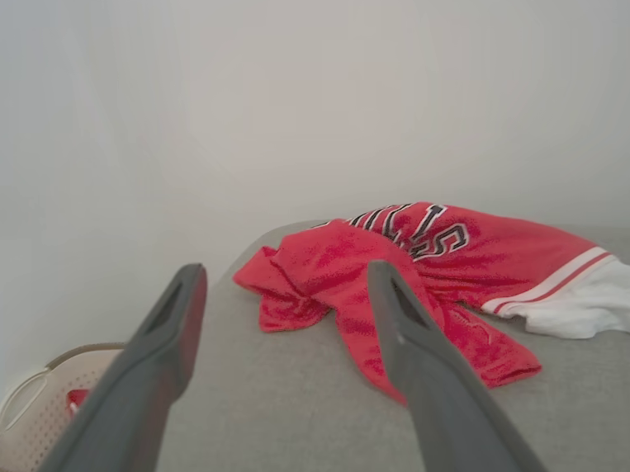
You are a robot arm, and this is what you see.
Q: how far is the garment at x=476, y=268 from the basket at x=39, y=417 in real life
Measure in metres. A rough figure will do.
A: 0.71m
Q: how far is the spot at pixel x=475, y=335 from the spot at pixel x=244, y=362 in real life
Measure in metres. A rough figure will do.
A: 0.19m
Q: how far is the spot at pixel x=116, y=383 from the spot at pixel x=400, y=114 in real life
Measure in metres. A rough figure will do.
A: 0.58m
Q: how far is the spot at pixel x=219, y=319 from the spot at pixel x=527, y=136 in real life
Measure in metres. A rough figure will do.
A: 0.47m
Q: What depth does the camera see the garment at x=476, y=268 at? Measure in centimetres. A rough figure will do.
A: 36cm
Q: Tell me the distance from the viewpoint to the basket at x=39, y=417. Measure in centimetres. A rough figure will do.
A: 65cm
